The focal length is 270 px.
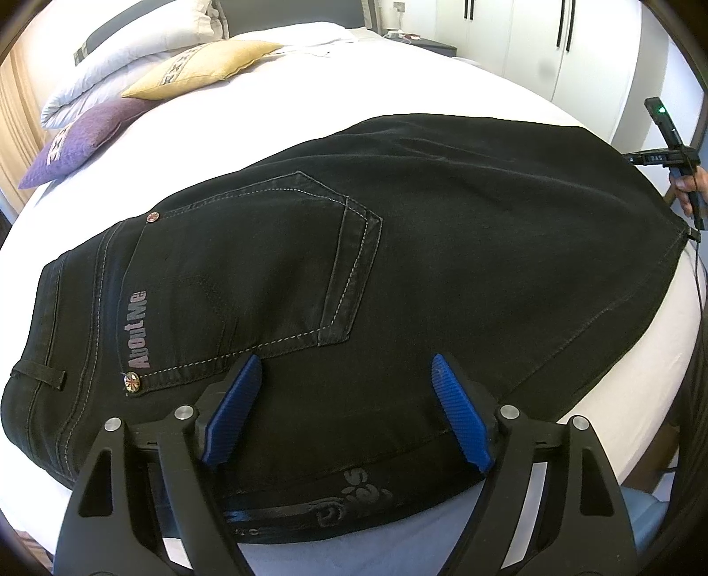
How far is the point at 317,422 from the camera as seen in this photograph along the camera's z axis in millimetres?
96

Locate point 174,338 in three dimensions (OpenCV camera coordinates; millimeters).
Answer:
(-83, 24, 113)

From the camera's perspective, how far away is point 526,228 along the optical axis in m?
0.146

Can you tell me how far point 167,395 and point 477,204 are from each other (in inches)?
7.96

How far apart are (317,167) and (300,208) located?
0.132 feet

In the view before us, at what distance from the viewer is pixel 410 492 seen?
0.079 meters

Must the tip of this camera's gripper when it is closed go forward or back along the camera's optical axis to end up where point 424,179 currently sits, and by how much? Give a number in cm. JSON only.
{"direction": "forward", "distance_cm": 3.1}

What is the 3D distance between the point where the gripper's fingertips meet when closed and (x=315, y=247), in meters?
0.057

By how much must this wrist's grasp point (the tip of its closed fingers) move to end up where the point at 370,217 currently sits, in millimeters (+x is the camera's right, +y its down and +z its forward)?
(13, -73, 16)

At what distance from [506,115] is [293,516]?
485 mm

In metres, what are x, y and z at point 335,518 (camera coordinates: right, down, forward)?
(-0.004, 0.083, 0.074)

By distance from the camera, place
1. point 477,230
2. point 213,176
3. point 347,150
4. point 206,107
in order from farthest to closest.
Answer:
point 206,107, point 213,176, point 347,150, point 477,230

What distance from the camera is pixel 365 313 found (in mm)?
120

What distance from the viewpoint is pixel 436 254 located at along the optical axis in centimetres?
13.4

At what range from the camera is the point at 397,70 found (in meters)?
0.441

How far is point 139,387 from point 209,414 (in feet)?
0.236

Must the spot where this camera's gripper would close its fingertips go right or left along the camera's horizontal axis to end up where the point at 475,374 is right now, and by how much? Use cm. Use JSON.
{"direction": "right", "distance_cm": 5.5}

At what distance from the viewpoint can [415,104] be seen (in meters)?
0.302

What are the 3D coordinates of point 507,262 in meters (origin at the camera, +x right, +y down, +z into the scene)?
(0.088, -0.014, 0.134)

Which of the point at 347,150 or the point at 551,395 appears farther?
the point at 347,150

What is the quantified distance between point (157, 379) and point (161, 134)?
1.442ft

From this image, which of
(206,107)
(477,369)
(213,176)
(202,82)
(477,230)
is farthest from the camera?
(202,82)

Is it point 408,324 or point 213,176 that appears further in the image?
point 213,176

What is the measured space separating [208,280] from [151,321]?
0.129ft

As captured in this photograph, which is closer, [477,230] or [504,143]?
[477,230]

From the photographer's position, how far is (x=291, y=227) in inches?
5.45

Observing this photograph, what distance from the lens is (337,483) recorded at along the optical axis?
8.1 cm
